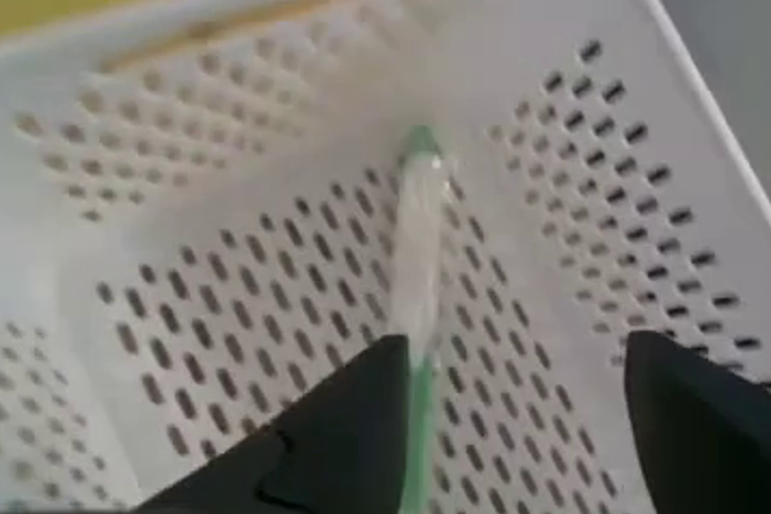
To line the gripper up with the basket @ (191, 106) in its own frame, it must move 0.03 meters up.
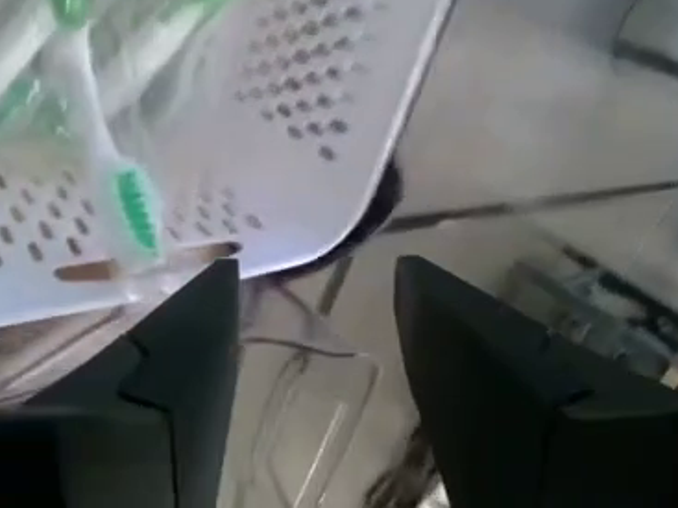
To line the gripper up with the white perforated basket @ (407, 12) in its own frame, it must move 0.04 meters up.
